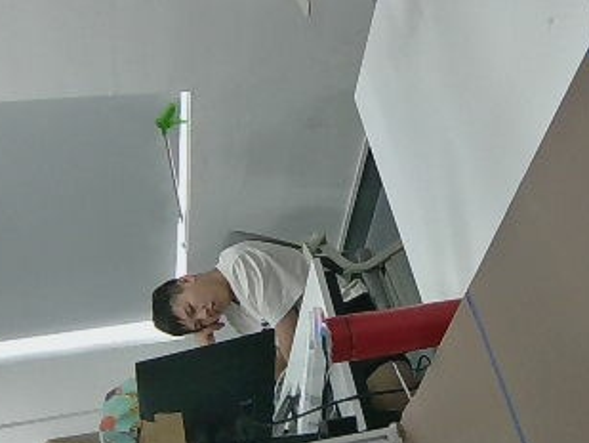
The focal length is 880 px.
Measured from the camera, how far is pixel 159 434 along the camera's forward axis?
6.966ft

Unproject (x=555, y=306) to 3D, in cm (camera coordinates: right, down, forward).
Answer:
(25.3, 8.3, 84.0)

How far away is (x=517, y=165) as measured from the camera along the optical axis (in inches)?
43.31

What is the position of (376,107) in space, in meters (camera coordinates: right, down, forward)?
(0.152, -0.211, 1.625)

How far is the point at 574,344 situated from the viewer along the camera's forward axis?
81.1 centimetres

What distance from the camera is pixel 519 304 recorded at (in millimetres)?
913

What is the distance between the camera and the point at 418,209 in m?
1.459

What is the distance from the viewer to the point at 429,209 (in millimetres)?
1411

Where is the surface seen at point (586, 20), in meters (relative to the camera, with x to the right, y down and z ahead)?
(0.313, -0.216, 0.912)

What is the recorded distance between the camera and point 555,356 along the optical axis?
33.50 inches

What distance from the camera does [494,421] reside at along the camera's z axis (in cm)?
101.2

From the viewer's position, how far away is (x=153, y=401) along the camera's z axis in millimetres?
2096

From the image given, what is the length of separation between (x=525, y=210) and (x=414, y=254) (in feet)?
2.060
